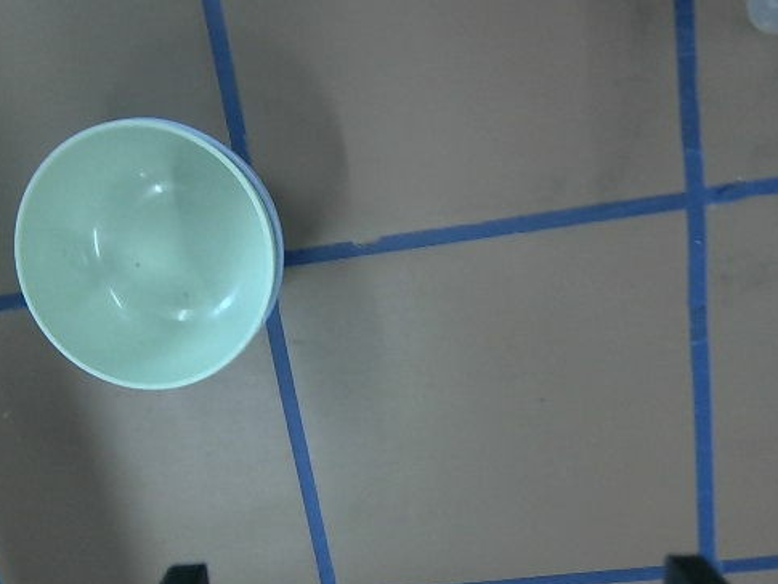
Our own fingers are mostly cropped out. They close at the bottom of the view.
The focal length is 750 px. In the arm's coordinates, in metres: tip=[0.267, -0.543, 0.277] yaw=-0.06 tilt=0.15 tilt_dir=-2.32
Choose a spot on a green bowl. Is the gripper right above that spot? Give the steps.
Green bowl: at (151, 244)
Where the gripper would land: (443, 299)
Offset right in the picture ≈ -0.170 m
Offset up in the picture ≈ 0.034 m
Picture right, in the arm's axes = (cos(yaw), sin(yaw)) = (cos(-0.06), sin(-0.06)) = (0.998, -0.060)
Picture up, in the arm's axes = (-sin(yaw), cos(yaw)) = (0.060, 0.998)
Move = offset right × picture right + offset up × picture up = -0.170 × (0.998, -0.060) + 0.034 × (0.060, 0.998) = (-0.168, 0.044) m
New position = tip + move = (0.267, -0.543) + (-0.168, 0.044) = (0.099, -0.499) m
Length of the move = √((-0.168)² + 0.044²) = 0.174 m
Lined up (within 0.02 m)? 0.174 ≥ 0.02, so no
